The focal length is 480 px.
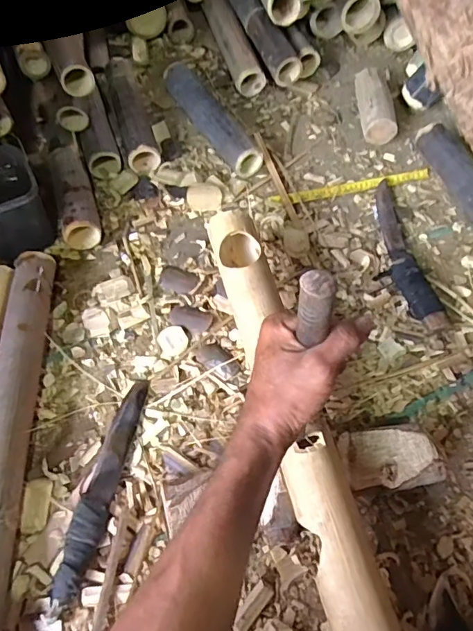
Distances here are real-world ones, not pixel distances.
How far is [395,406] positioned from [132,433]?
34.7 cm

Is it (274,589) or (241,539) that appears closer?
(241,539)

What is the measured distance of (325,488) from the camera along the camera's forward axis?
0.490 meters

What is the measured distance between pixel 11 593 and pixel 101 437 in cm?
18.5

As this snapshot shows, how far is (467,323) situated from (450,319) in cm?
3.7

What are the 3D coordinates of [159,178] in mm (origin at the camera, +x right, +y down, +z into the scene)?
(-129, -228, 800)

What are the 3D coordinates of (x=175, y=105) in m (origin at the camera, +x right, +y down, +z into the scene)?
(-0.115, -0.395, 0.901)

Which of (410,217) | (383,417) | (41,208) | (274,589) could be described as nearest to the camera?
(274,589)

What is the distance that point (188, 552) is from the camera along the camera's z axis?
11.89 inches

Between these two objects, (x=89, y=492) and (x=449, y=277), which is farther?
(x=449, y=277)

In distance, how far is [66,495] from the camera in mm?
569

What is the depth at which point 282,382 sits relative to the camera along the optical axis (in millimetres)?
362

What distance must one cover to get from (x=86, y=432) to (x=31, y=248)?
0.905ft

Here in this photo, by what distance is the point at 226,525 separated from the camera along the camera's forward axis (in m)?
0.314

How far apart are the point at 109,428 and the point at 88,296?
0.204m

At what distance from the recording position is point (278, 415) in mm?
356

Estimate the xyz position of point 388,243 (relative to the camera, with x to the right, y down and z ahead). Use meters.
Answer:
(0.238, -0.114, 0.755)

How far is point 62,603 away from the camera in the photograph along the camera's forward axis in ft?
1.661

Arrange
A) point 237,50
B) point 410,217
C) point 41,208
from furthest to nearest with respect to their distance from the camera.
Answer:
point 237,50 > point 410,217 > point 41,208

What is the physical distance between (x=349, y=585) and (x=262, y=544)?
12.8cm

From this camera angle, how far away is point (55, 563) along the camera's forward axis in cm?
53.2

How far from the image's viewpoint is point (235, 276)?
623 mm

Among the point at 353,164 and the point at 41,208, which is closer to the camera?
the point at 41,208
